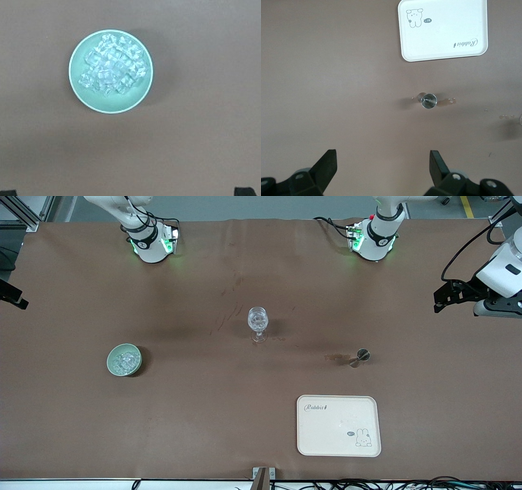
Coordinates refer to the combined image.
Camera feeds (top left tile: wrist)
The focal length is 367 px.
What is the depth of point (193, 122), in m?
0.645
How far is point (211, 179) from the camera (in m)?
0.657
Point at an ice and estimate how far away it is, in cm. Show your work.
Position in the image: (114, 69)
Endpoints: (84, 58), (145, 73)
Span in pixels = √((145 - 84)² + (73 - 58)²) = 63 px
Real span ≈ 10.5 cm
Depth = focal length · real span / span in pixels = 367 · 10.5 / 63 = 61.2 cm
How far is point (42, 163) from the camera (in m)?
0.653
